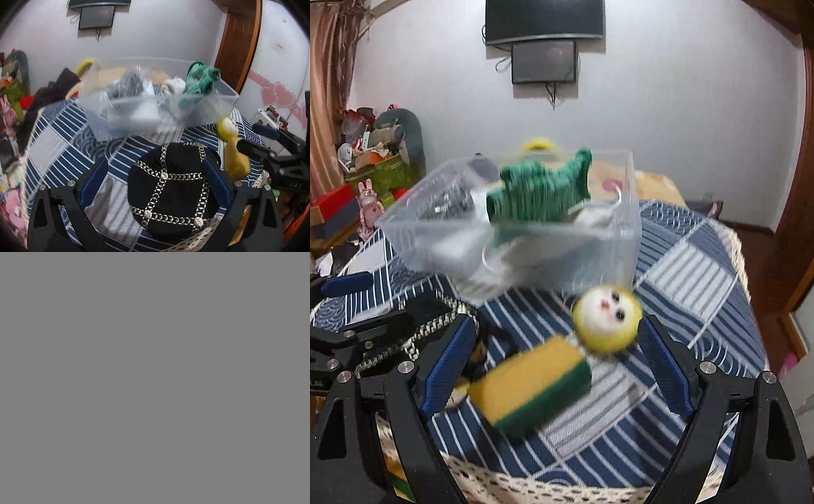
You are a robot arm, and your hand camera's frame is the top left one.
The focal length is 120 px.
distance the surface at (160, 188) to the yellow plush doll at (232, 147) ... 12.2 cm
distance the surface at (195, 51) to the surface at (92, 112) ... 210.7 cm
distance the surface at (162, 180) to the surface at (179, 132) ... 9.8 cm
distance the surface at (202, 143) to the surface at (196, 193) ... 11.0 cm
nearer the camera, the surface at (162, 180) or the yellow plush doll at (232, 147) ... the surface at (162, 180)
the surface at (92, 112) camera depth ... 11.7 cm
